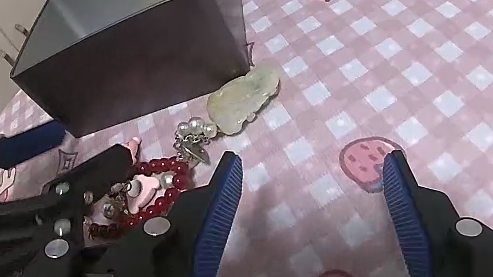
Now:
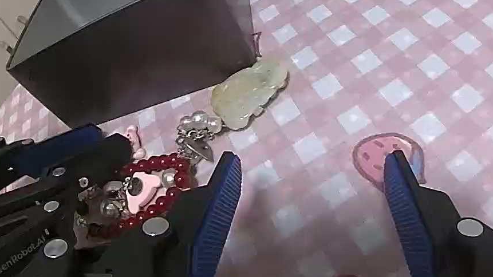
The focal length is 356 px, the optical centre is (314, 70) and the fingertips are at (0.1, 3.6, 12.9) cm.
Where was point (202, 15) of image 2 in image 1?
[198, 26]
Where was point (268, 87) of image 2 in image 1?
[261, 94]
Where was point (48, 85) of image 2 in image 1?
[50, 93]
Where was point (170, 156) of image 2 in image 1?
[170, 159]
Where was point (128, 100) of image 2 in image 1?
[128, 107]
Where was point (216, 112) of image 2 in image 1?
[212, 118]
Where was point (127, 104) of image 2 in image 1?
[127, 111]
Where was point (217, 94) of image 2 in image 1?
[212, 101]
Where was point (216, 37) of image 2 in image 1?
[211, 47]
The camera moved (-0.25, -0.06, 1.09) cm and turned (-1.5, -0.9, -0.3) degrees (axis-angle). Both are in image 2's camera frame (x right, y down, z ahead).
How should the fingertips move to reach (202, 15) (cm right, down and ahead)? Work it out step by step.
Match in image 1: (198, 26)
Lens distortion: small
Corrected for the turn = (198, 26) rotated by (1.5, 0.9, 0.3) degrees = (204, 16)
Shift in x = 204 - 202 = 2 px, too small to triangulate
Estimated depth ≈ 16.2 cm
Right of the camera ≈ -5.3 cm
Down from the camera ≈ -2.6 cm
From the fingertips = (right, down, depth) - fingertips = (-5.3, -2.6, 16.2) - (0.1, 3.6, 12.9) = (-5.4, -6.2, 3.3) cm
Would the fingertips close on that exact spot? no
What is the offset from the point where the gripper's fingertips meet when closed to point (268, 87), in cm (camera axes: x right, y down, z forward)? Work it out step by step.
Match in image 1: (261, 94)
Lens distortion: small
Corrected for the turn = (261, 94) rotated by (1.5, 0.9, 0.3) degrees = (267, 84)
Shift in y = 84 - 87 = -3 px, too small to triangulate
Estimated depth ≈ 17.8 cm
Right of the camera = (x - centre x) * depth / focal length = (268 - 314) * 17.8 / 356 = -2.3 cm
Down from the camera = (y - centre y) * depth / focal length = (87 - 70) * 17.8 / 356 = 0.9 cm
From the fingertips = (right, down, depth) - fingertips = (-2.3, 0.9, 17.8) - (0.1, 3.6, 12.9) = (-2.4, -2.7, 4.9) cm
Would the fingertips close on that exact spot? no
